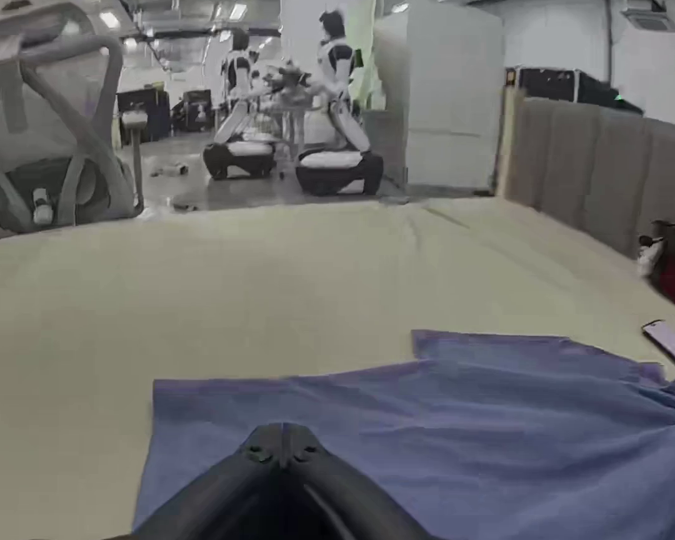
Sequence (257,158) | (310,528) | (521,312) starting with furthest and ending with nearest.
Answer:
(257,158) > (521,312) > (310,528)

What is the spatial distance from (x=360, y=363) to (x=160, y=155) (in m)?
5.187

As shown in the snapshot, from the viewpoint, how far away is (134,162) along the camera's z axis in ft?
3.513

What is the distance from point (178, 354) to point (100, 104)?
28.20 inches

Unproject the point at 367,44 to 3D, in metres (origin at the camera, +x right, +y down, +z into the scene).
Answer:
(0.371, -2.214, 3.077)

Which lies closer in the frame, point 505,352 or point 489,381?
point 489,381

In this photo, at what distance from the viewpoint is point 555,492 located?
0.683 ft

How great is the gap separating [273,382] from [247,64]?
3371mm

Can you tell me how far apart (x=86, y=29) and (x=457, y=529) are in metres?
1.015

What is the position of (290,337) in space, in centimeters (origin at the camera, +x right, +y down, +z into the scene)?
(-5.2, 7.6, 39.5)

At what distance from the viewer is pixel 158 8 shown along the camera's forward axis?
5.088m

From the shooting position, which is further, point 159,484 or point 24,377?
point 24,377

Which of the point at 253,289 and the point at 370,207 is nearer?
the point at 253,289

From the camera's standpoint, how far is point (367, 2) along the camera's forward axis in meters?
2.925

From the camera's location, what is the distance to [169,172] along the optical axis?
11.741 ft

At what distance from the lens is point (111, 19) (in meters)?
4.726

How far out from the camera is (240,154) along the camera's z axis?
3197mm

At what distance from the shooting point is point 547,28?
4942mm

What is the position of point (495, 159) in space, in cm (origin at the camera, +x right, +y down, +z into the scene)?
(153.9, -104.5, 313.6)

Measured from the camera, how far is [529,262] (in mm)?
637

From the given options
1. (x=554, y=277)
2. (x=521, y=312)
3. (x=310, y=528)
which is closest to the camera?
(x=310, y=528)

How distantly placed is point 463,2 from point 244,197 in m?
7.156

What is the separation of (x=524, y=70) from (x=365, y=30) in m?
2.005
